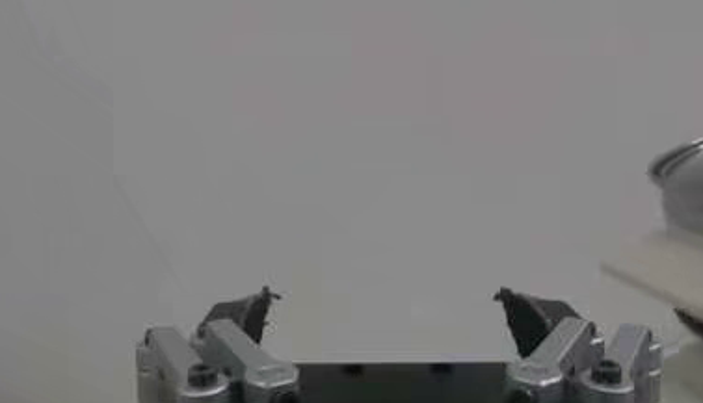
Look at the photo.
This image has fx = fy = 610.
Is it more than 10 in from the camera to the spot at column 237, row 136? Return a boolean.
true

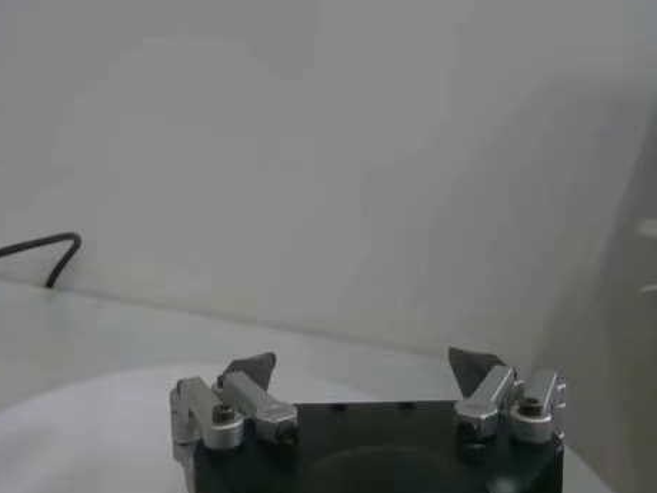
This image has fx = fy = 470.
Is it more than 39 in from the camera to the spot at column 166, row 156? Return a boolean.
false

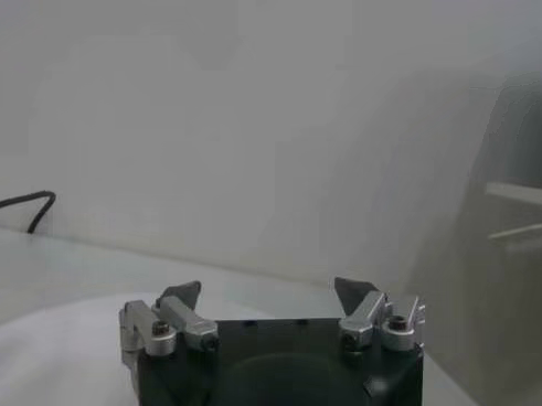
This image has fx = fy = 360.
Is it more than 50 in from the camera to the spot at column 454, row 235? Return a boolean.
false

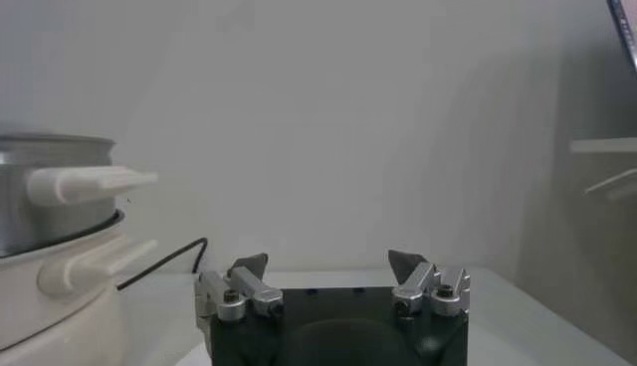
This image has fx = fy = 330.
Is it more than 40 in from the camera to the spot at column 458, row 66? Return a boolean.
false

